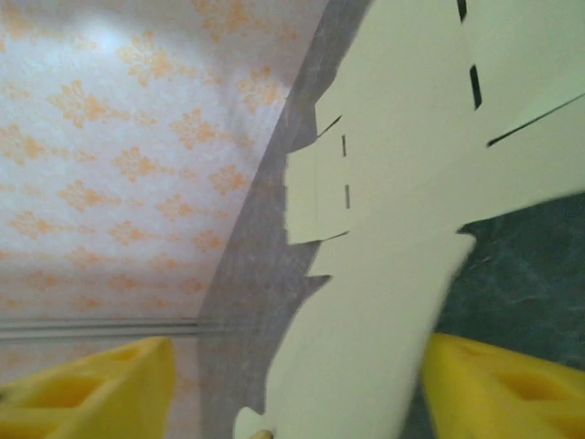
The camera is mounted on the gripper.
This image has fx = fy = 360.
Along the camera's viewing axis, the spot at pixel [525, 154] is 15.8 cm out.
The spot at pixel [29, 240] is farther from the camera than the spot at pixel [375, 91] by 25.8 cm.
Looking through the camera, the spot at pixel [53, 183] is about 45.7 cm away.
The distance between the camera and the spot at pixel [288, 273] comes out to 37.6 cm.
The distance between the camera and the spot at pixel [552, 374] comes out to 6.9 cm.
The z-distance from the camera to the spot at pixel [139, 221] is 53.8 cm.
